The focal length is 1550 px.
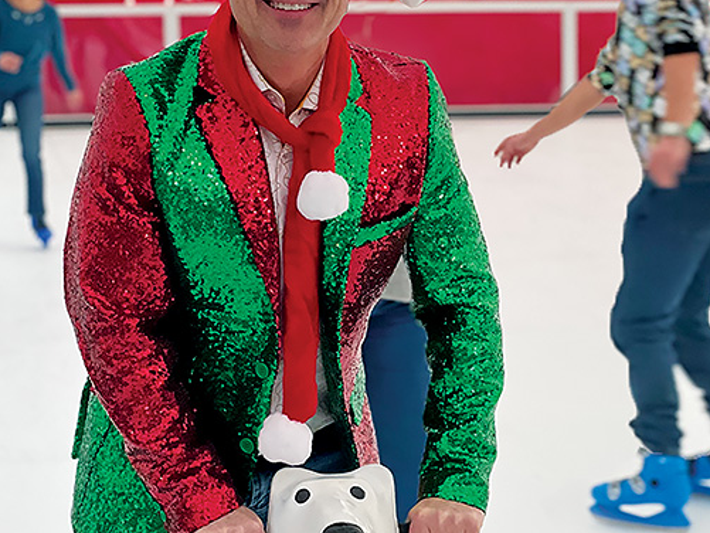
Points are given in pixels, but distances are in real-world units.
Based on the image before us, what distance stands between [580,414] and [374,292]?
261cm

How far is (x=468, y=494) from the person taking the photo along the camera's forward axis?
1427 millimetres

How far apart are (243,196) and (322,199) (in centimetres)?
8

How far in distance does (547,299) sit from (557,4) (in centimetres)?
846

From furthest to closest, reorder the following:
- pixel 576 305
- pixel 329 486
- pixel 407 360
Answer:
pixel 576 305
pixel 407 360
pixel 329 486

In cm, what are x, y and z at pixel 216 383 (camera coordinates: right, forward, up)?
(-13, 146, -11)

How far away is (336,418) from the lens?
151 cm

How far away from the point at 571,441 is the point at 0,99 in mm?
4091

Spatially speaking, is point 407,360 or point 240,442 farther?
point 407,360

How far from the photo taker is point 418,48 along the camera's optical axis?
13313 millimetres

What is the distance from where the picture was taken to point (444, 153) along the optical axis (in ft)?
4.83

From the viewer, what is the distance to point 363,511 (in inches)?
52.1

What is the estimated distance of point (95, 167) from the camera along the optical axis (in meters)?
1.38

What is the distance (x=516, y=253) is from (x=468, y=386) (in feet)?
16.3

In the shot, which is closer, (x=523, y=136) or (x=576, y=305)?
(x=523, y=136)

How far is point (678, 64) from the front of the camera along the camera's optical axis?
9.64 ft

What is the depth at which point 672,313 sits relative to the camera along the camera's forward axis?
10.1 ft

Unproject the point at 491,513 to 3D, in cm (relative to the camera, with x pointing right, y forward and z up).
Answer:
(28, 323, -51)

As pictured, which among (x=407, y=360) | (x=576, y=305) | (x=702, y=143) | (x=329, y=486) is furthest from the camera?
(x=576, y=305)

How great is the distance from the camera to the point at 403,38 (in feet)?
42.8

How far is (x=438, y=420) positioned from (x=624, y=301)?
170cm

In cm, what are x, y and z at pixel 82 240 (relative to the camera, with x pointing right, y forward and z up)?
(-25, 139, 2)

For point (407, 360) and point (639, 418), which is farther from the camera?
point (639, 418)
